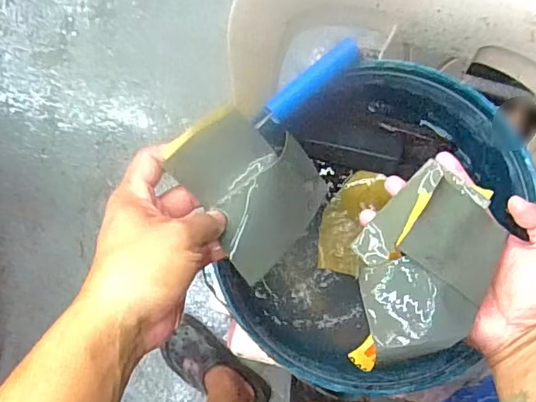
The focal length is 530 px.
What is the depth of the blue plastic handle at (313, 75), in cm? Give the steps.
Opposite edges: (269, 117), (357, 43)
True span ≈ 9.6 cm
Span in pixels = √((357 - 269)² + (117 - 43)²) = 115 px
Depth = focal length × true span / span in pixels = 530 × 9.6 / 115 = 44.2 cm
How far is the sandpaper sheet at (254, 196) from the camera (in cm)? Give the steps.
Opposite edges: (198, 121), (290, 249)
True span ≈ 12.5 cm
Span in pixels = √((290 - 198)² + (249 - 121)²) = 158 px
Depth = focal length × true span / span in pixels = 530 × 12.5 / 158 = 41.9 cm
